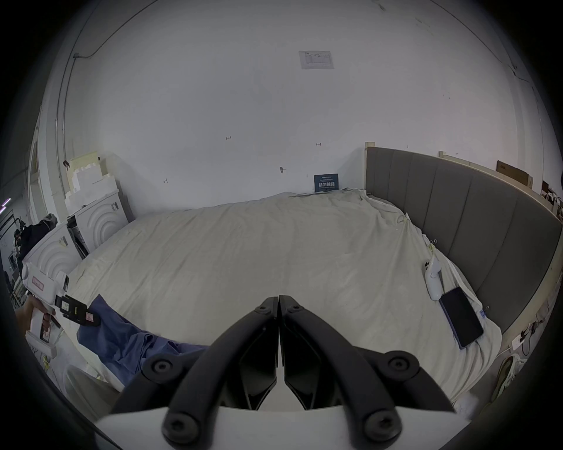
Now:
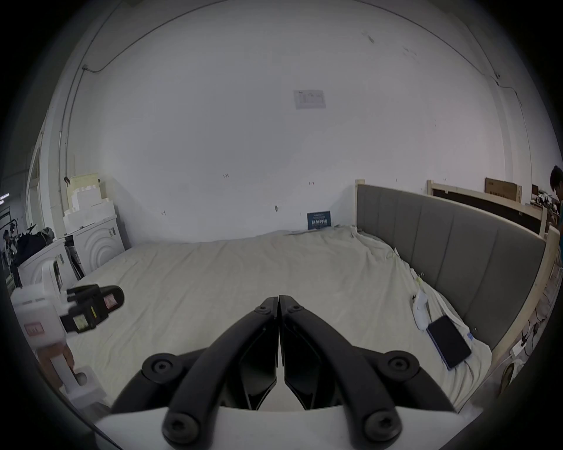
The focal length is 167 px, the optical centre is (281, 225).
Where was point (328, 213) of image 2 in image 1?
[336, 175]
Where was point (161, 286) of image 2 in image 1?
[162, 251]
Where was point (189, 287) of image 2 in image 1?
[190, 250]
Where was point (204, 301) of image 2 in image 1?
[205, 264]
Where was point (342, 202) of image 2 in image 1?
[350, 165]
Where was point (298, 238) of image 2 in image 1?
[304, 200]
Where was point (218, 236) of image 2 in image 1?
[221, 201]
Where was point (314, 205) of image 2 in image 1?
[321, 168]
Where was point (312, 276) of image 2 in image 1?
[319, 237]
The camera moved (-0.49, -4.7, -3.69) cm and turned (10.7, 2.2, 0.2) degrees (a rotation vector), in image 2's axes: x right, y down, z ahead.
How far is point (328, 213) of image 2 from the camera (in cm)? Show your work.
Same point in image 1: (336, 175)
Lens distortion: small
Corrected for the turn = (336, 175) rotated by (-10.7, -2.2, -0.2) degrees = (327, 208)
Parallax in y = 208 − 213 = -5 px, too small to triangulate
Depth ≈ 122.9 cm
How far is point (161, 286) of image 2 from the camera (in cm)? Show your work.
Same point in image 1: (162, 251)
Lens distortion: too large to triangulate
Depth ≈ 61.6 cm
